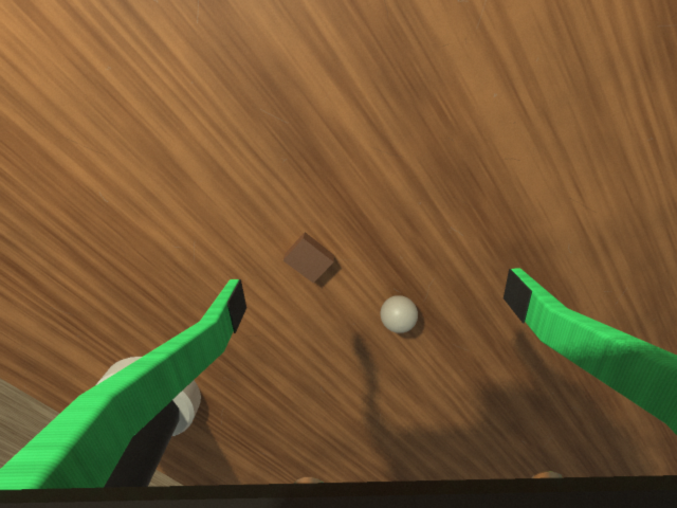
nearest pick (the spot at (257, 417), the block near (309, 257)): The block near (309, 257)
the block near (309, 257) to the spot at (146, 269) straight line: 13 cm
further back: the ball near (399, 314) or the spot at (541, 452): The spot at (541, 452)
